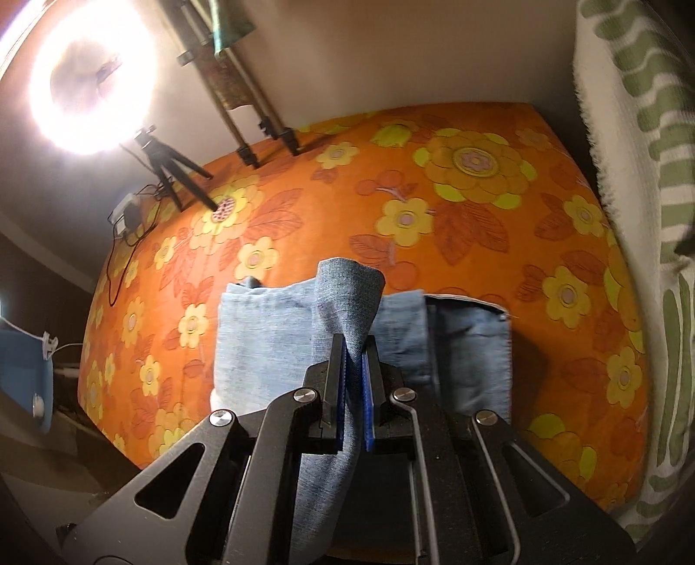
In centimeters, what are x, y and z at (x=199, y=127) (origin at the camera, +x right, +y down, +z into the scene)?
(-31.2, -31.1, 42.8)

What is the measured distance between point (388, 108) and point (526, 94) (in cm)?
27.4

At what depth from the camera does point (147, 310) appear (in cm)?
38.1

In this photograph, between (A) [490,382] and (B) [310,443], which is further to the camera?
(A) [490,382]

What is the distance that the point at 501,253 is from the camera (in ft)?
0.846

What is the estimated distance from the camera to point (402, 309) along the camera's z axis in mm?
211

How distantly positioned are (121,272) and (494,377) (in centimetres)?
74.8

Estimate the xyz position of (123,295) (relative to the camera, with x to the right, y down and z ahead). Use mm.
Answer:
(-507, 39, 441)

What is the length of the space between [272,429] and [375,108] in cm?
50.6

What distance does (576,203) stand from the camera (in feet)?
0.830

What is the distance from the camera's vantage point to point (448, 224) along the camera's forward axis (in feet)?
0.950

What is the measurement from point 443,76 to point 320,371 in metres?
0.482

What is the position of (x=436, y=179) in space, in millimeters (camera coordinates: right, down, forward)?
(111, -128, 321)

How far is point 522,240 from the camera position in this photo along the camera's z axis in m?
0.257

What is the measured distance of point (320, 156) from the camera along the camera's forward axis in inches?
15.83

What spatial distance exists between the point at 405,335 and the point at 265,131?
45.6 centimetres

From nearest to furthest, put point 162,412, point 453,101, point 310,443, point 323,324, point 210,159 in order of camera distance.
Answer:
point 310,443 < point 323,324 < point 162,412 < point 453,101 < point 210,159

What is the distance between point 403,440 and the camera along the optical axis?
0.064 meters

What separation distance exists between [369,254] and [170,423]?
0.357m

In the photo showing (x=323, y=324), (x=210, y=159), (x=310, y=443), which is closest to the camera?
(x=310, y=443)

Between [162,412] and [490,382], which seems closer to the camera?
[490,382]

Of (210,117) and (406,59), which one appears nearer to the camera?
(406,59)

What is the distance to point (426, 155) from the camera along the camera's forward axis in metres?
0.344
